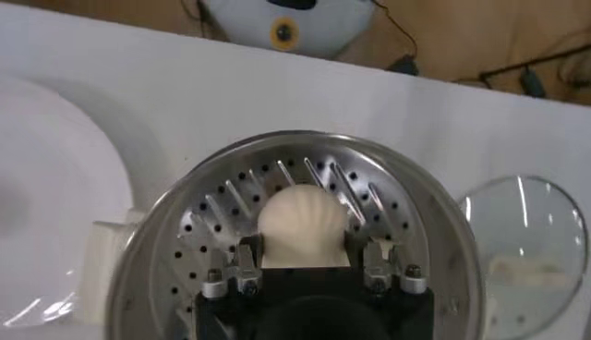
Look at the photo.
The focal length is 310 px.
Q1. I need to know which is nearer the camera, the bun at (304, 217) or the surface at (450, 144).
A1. The bun at (304, 217).

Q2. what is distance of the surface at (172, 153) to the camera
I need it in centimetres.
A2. 41.8 cm.

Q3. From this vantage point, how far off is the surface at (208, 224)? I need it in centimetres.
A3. 26.9 cm.

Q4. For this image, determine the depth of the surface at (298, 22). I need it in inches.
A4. 35.6 in.

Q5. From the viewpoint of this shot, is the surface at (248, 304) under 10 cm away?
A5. No.

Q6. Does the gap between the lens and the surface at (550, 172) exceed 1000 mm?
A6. No.

